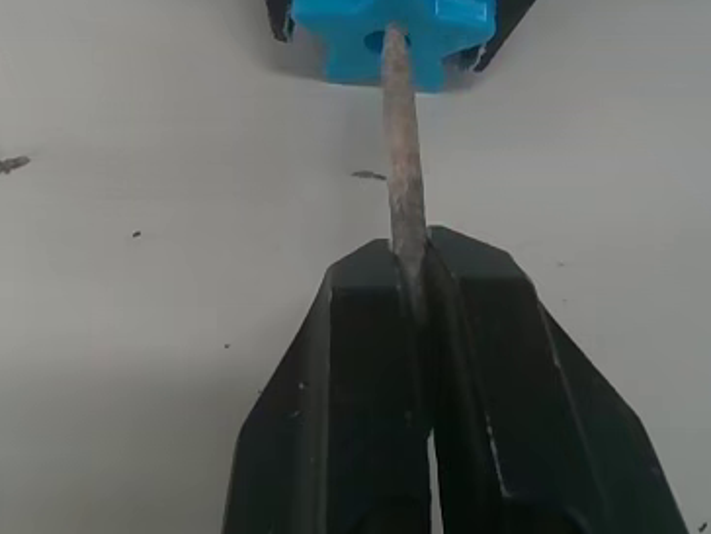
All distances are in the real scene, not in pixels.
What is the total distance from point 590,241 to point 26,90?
0.098 meters

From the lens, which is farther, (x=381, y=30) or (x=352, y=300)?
(x=381, y=30)

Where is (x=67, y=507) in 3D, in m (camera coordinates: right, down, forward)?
(-0.039, 0.032, 0.106)

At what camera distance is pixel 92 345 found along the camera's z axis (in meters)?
0.114

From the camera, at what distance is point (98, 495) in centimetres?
10.7

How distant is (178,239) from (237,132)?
0.069 ft

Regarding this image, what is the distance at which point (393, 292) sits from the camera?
3.06 inches

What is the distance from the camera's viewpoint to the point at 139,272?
0.387 ft

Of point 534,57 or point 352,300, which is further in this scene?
point 534,57

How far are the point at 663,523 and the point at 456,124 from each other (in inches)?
3.27

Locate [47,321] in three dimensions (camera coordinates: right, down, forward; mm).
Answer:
(-46, 8, 115)

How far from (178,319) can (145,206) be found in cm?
2.0

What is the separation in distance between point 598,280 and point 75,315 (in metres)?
0.081

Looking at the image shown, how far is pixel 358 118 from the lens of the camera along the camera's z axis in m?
0.130

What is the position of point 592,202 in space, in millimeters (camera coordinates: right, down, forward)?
(39, -11, 127)

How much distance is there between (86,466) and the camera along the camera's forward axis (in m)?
0.108

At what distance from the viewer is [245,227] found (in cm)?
12.1

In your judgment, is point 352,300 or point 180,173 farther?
point 180,173

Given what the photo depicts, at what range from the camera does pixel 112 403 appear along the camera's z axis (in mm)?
111

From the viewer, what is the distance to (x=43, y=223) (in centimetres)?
12.0
